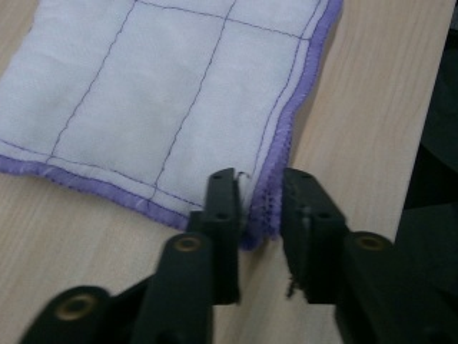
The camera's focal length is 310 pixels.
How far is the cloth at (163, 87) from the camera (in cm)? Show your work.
Real size ≈ 12.8 cm
Endpoints: (21, 47), (291, 123)
Size in the image = √((291 − 21)² + (123 − 47)²) = 280 px
Depth = focal length × real size ÷ size in the image = 310 × 12.8 ÷ 280 = 14.2 cm
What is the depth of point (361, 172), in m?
0.127
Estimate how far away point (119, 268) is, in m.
0.122
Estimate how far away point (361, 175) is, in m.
0.127
